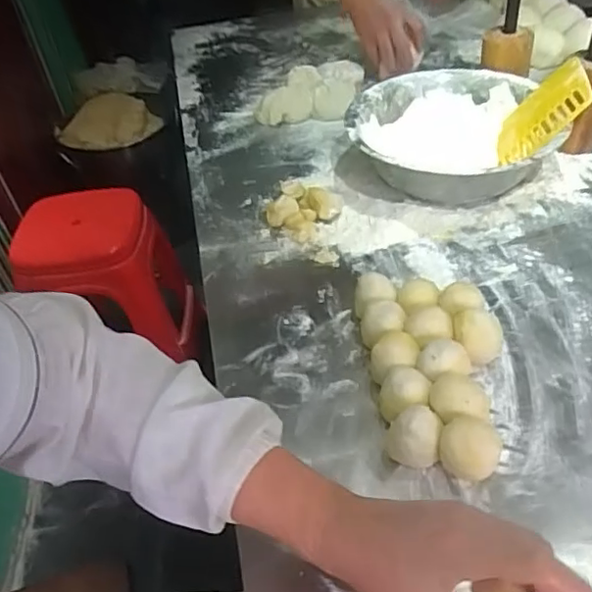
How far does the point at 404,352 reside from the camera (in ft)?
1.803

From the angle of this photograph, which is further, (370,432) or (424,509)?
(370,432)

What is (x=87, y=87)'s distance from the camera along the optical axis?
237.5 centimetres

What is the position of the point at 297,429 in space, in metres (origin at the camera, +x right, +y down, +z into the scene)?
(0.002, 0.126, 0.544)

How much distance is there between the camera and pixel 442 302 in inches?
23.11

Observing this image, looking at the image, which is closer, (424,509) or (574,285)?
(424,509)

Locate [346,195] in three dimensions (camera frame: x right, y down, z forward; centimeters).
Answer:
(7.0, -13.3, 82.4)

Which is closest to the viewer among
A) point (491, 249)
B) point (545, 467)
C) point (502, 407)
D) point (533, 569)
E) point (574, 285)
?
point (533, 569)

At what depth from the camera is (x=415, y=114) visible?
0.907 m

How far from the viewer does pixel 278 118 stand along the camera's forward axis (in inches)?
40.36

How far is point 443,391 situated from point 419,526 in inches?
7.35

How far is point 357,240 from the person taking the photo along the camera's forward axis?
0.773 metres

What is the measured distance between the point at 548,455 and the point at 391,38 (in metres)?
0.731

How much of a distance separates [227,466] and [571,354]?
0.379 m

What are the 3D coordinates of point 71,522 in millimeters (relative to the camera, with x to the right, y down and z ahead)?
(-546, 554, 1423)

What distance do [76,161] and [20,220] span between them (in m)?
0.474

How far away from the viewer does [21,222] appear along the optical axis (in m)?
1.536

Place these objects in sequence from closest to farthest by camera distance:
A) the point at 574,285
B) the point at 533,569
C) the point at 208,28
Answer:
the point at 533,569
the point at 574,285
the point at 208,28

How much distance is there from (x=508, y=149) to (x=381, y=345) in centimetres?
42.2

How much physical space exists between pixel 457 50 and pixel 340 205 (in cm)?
56.3

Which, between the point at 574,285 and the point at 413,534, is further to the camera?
the point at 574,285

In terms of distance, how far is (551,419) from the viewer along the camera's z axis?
518 mm

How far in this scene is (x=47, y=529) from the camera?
55.13 inches
